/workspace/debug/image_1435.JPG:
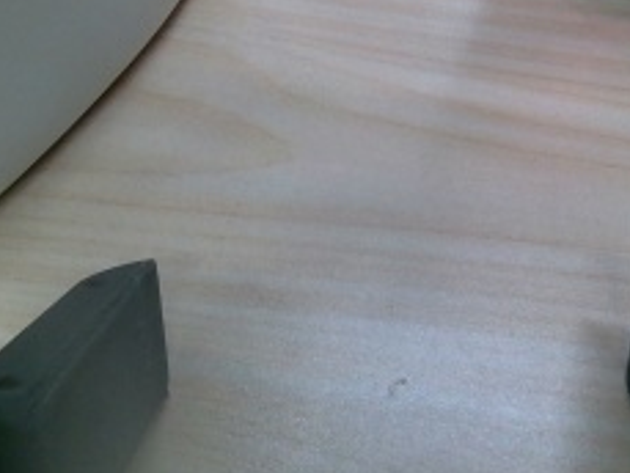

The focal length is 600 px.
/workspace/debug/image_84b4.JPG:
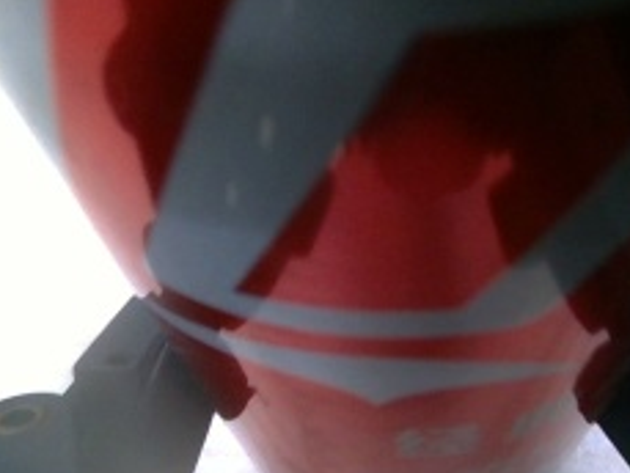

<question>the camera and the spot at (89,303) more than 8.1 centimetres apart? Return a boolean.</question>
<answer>true</answer>
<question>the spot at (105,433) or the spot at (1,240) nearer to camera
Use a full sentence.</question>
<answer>Of the spot at (105,433) and the spot at (1,240), nearest the camera position is the spot at (105,433).</answer>
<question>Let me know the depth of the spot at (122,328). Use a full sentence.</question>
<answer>The spot at (122,328) is at a depth of 8.3 centimetres.</answer>
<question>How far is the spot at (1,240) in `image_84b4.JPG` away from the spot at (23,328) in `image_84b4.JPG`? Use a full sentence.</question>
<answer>The 3D distance between the spot at (1,240) in `image_84b4.JPG` and the spot at (23,328) in `image_84b4.JPG` comes to 3.5 centimetres.</answer>
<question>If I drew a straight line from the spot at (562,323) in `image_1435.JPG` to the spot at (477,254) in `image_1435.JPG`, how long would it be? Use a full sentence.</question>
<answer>The spot at (562,323) in `image_1435.JPG` and the spot at (477,254) in `image_1435.JPG` sit about 2.2 centimetres from each other.</answer>
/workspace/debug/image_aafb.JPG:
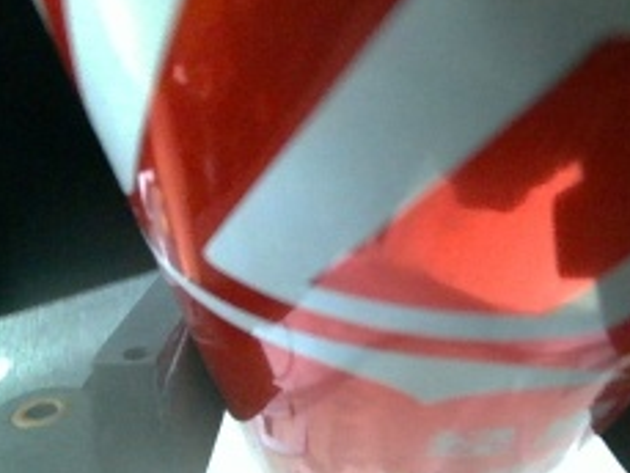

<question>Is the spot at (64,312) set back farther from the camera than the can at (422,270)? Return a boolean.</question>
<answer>true</answer>
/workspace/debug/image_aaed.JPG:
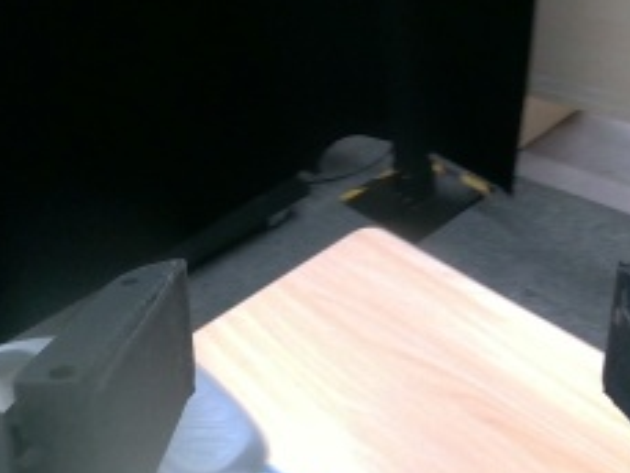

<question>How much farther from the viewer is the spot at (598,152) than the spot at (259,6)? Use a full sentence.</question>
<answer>The distance from the camera to the spot at (598,152) exceeds that to the spot at (259,6) by 44.6 centimetres.</answer>
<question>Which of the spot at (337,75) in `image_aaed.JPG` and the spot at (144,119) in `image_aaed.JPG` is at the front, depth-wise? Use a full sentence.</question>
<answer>Weighing the spot at (337,75) in `image_aaed.JPG` against the spot at (144,119) in `image_aaed.JPG` for camera distance, the nearer is the spot at (144,119) in `image_aaed.JPG`.</answer>
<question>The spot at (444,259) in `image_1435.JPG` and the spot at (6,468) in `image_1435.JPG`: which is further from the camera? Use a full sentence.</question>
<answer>Comparing how far the spot at (444,259) in `image_1435.JPG` and the spot at (6,468) in `image_1435.JPG` are from the camera, the farther is the spot at (444,259) in `image_1435.JPG`.</answer>
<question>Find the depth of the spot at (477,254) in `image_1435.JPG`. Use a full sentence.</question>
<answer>Seen from the camera, the spot at (477,254) in `image_1435.JPG` lies at a depth of 12.5 centimetres.</answer>
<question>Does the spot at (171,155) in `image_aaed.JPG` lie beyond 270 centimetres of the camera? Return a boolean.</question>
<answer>false</answer>
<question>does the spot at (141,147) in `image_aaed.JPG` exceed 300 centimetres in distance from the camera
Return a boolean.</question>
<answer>false</answer>
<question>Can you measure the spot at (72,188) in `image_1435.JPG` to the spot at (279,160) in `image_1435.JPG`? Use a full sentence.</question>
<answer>The distance of the spot at (72,188) in `image_1435.JPG` from the spot at (279,160) in `image_1435.JPG` is about 4.7 centimetres.</answer>
